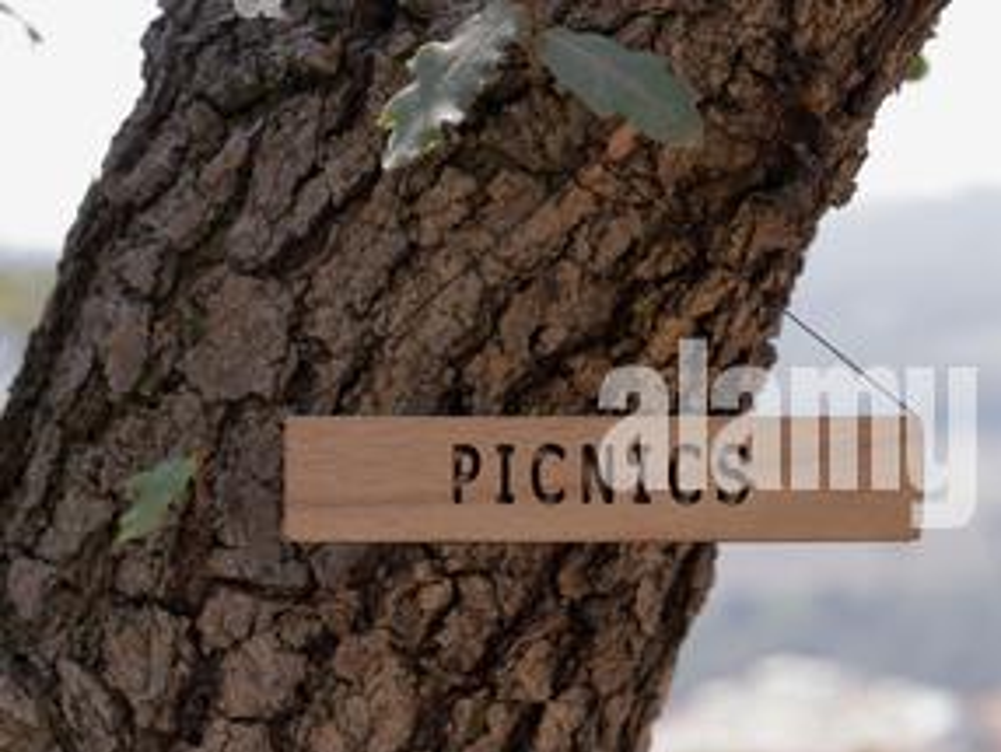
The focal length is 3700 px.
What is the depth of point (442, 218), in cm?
123.2
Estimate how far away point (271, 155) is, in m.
1.24
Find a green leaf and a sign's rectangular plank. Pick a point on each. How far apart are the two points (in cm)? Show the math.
Green leaf: at (624, 85), depth ≈ 118.4 cm
Sign's rectangular plank: at (586, 480), depth ≈ 123.5 cm
Gap in the image plane ≈ 12.8 cm
Depth gap = 123.5 - 118.4 = 5.1 cm
Distance = sqrt(gap in the image plane^2 + depth gap^2) = sqrt(12.8^2 + 5.1^2) = 13.8 cm
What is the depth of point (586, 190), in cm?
122.8
